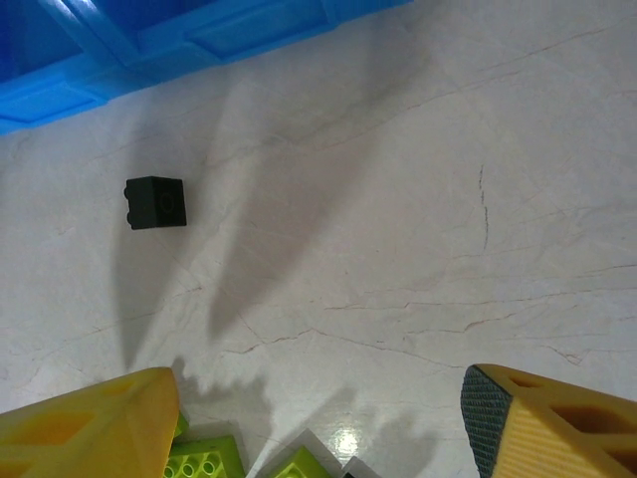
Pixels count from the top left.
tell me up or down in the wrist image to point at the blue containers at (150, 60)

up

How far to the left or right of where the gripper is pointing is the blue containers at (150, 60) in cm?

9.0 cm to the left

How much reach is still needed along the approach axis to get level with the blue containers at (150, 60) in cm?

16.1 cm

